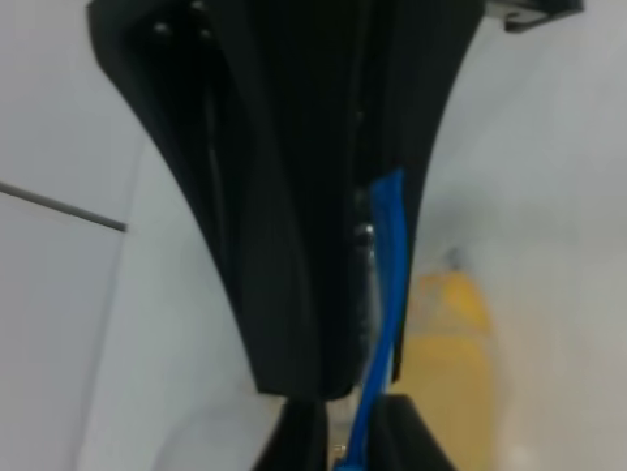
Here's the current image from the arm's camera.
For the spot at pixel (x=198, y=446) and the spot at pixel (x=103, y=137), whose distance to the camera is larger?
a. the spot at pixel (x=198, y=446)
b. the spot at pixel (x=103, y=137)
b. the spot at pixel (x=103, y=137)
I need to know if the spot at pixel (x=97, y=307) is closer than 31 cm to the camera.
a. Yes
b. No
b. No
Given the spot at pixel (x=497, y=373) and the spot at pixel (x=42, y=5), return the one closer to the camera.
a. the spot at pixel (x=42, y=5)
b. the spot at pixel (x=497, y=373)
b. the spot at pixel (x=497, y=373)
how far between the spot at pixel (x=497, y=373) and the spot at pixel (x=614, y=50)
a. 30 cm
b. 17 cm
b. 17 cm
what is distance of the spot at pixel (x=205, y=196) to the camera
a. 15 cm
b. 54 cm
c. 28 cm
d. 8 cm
a. 15 cm
